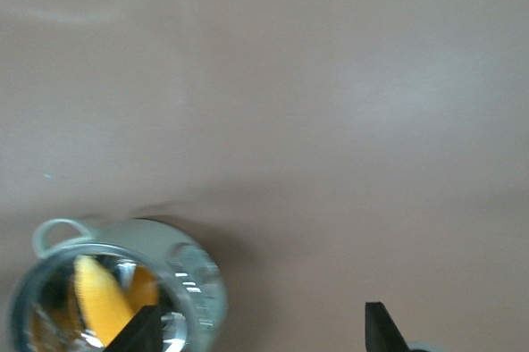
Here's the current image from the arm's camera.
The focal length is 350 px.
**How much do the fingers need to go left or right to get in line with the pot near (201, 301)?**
0.095 m left

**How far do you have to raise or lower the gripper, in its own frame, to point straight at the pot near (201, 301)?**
0.120 m down

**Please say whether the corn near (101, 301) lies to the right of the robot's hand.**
No

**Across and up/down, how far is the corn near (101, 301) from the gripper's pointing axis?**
0.214 m left; 0.114 m down

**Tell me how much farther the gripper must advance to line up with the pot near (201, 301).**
0.256 m

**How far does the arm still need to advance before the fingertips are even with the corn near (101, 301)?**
0.243 m

